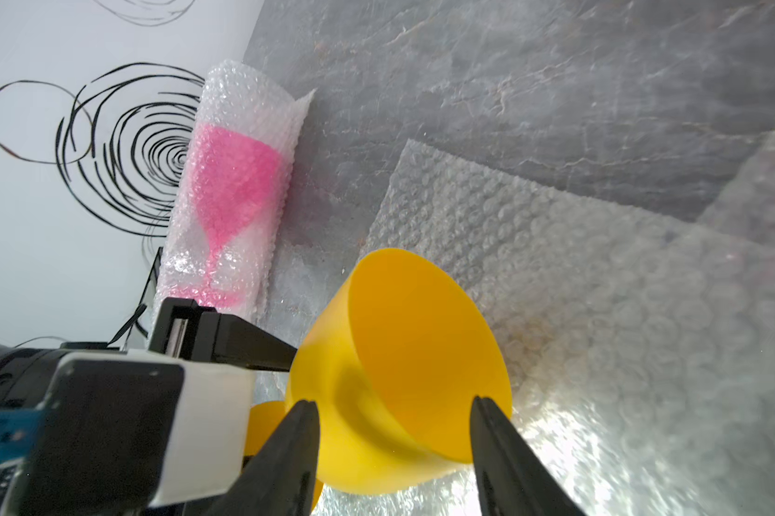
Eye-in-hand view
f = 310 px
Measured left/right from the fingertips, the bubble wrap tube seen at [236, 175] sits 6 inches left.
The bubble wrap tube seen at [236, 175] lies ahead of the gripper tips, along the gripper axis, by 9 inches.
